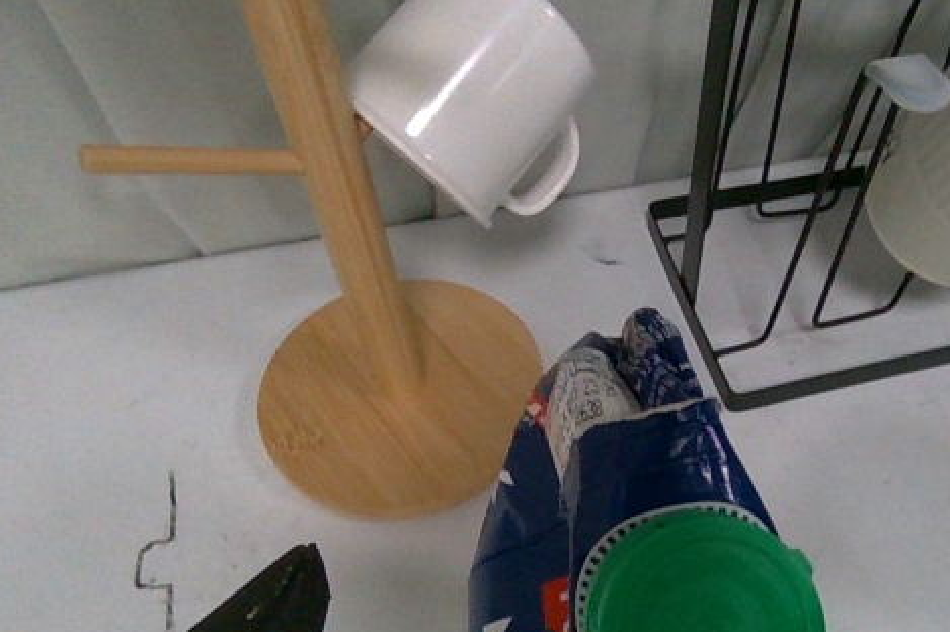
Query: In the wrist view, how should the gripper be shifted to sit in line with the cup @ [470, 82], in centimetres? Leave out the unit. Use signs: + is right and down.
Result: [-3.8, -2.5]
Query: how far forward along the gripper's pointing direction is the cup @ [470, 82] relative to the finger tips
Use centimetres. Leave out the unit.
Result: 18.6
